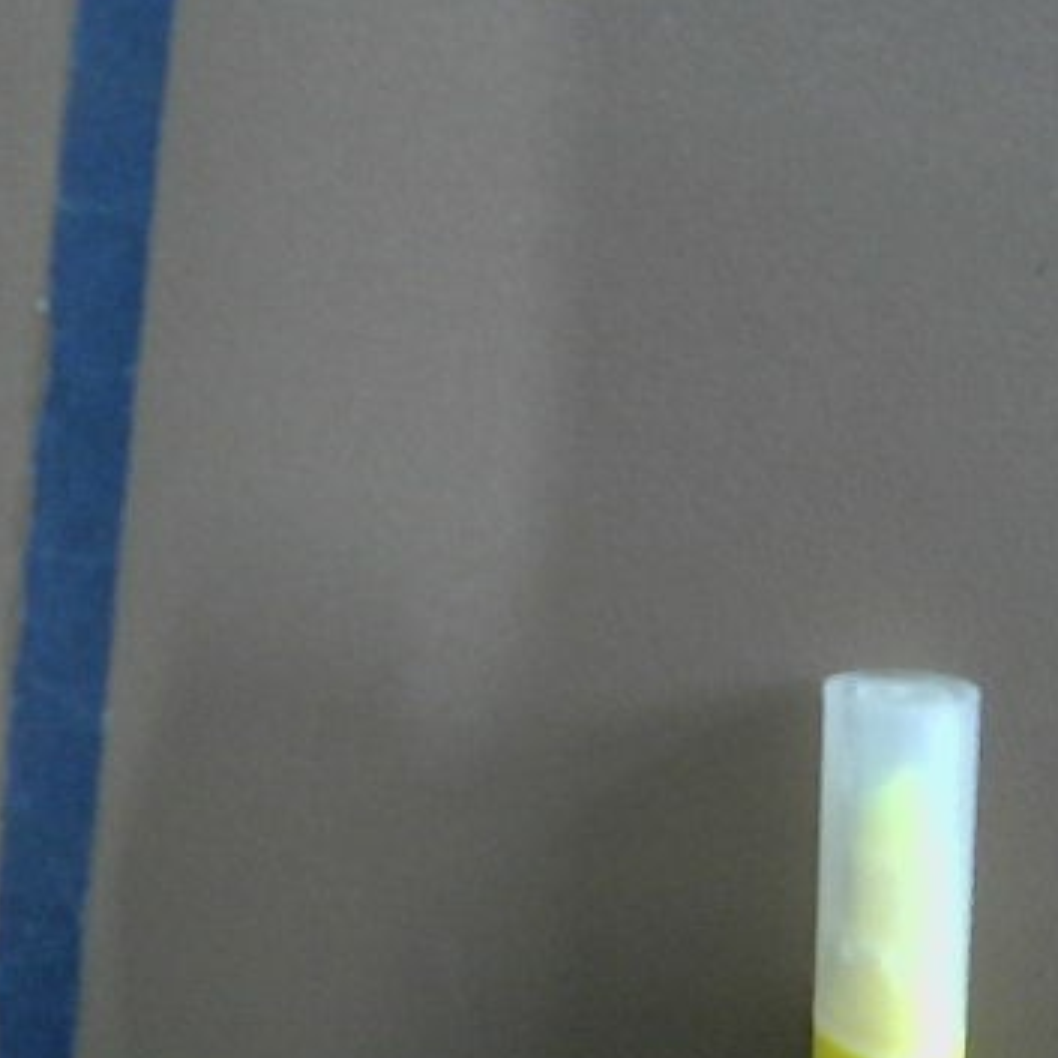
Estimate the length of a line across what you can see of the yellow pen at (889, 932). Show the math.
True size ≈ 1.6 cm
Endpoints: (818, 930), (968, 936)
Size in pixels = √((968 - 818)² + (936 - 930)²) = 150 px
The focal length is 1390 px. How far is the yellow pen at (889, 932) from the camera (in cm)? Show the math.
Depth = focal length · true size / size in pixels = 1390 · 1.6 / 150 = 14.8 cm
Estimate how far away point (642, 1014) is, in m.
0.151
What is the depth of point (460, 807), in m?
0.149
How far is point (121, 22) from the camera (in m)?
0.142
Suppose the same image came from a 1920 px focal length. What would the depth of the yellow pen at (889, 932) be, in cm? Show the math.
Depth = focal length · true size / size in pixels = 1920 · 1.6 / 150 = 20.5 cm
